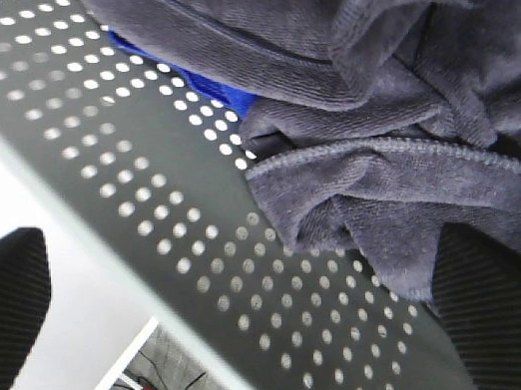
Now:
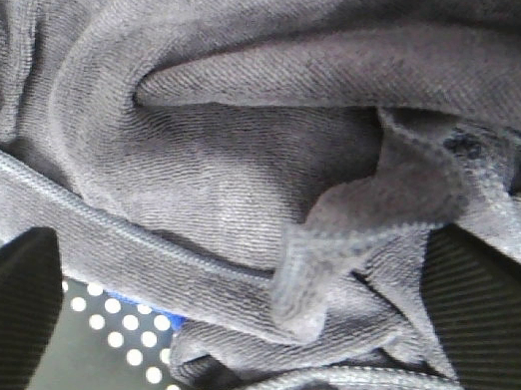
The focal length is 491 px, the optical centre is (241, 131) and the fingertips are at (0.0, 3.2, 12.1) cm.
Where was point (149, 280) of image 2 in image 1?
[228, 63]
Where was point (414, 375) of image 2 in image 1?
[447, 145]
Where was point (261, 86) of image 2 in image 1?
out of view
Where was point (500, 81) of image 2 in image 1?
out of view
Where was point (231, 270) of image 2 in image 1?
[297, 60]
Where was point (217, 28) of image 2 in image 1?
out of view
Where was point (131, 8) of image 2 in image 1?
out of view
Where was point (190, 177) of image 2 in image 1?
out of view
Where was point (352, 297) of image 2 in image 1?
[400, 82]
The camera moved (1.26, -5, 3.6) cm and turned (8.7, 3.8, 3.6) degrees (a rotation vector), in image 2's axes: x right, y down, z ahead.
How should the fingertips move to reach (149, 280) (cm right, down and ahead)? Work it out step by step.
Match in image 1: (228, 63)
Lens distortion: small
With the camera's turn undone = (228, 63) rotated by (-8.7, -3.8, -3.6) degrees = (194, 140)
Shift in y = 140 - 280 = -140 px
Pixels from centre = 140 - 131 = 9 px
Depth = (focal length * move down - pixels from centre * move ahead) / shift = (491 * (-5) - 9 * 3.6) / (-140) = (-2455 - 32.4) / (-140) = -2487.4 / (-140) = 17.8 cm
Right of the camera = (x - centre x) * depth / focal length = (149 - 241) * 17.8 / 491 = -3.3 cm
Down from the camera = (y - centre y) * depth / focal length = (280 - 131) * 17.8 / 491 = 5.4 cm
From the fingertips = (right, down, depth) - fingertips = (-3.3, 5.4, 17.8) - (0.0, 3.2, 12.1) = (-3.3, 2.2, 5.7) cm
Between the fingers? no
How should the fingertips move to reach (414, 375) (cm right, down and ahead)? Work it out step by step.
Match in image 1: (447, 145)
Lens distortion: small
With the camera's turn undone = (447, 145) rotated by (-8.7, -3.8, -3.6) degrees = (415, 207)
Shift in y = 207 - 375 = -168 px
Pixels from centre = 207 - 131 = 76 px
Depth = (focal length * move down - pixels from centre * move ahead) / shift = (491 * (-5) - 76 * 3.6) / (-168) = (-2455 - 273.6) / (-168) = -2728.6 / (-168) = 16.2 cm
Right of the camera: about 5.6 cm
Down from the camera: about 7.9 cm
From the fingertips = (right, down, depth) - fingertips = (5.6, 7.9, 16.2) - (0.0, 3.2, 12.1) = (5.6, 4.7, 4.1) cm
Between the fingers? no
